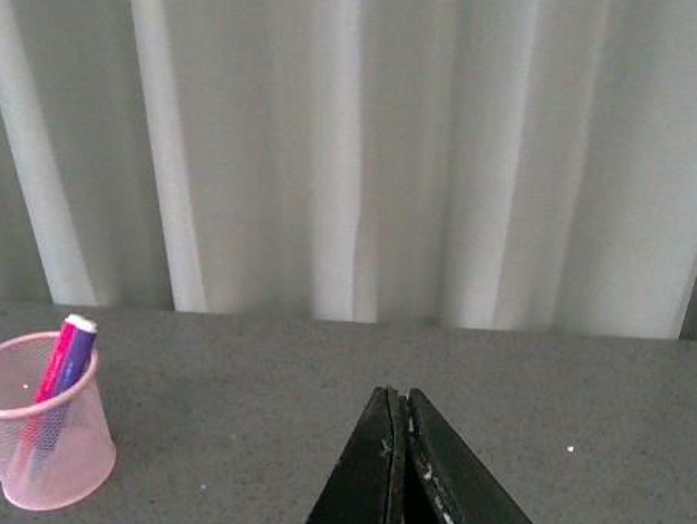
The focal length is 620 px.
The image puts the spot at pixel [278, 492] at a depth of 444 mm.
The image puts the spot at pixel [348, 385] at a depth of 554 mm.
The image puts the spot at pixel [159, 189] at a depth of 608 mm.
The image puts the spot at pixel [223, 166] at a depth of 601 mm.
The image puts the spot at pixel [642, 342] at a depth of 616 mm.
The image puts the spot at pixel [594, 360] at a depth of 590 mm.
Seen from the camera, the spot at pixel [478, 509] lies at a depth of 71 mm.
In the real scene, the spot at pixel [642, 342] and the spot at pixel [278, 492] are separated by 393 mm, point to point.
